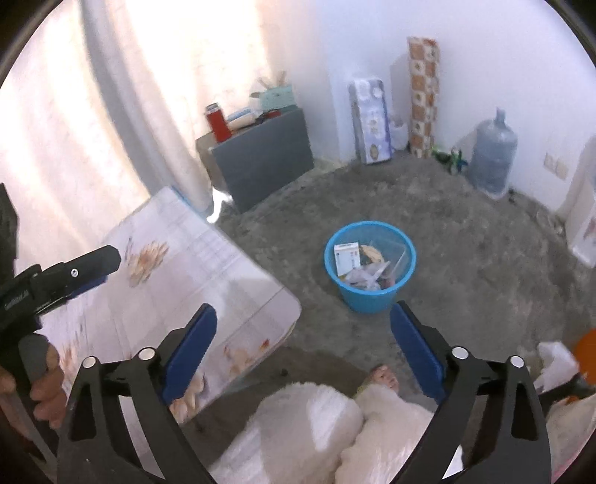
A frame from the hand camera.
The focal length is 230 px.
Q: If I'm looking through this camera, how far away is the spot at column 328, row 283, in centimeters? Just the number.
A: 79.6
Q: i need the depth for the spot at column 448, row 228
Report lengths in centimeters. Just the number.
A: 86.7
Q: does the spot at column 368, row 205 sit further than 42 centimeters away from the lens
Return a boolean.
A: true
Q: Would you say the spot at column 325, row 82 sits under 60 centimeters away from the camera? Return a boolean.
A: false
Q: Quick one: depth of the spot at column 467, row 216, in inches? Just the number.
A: 35.1
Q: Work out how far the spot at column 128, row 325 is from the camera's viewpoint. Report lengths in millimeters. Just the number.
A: 247
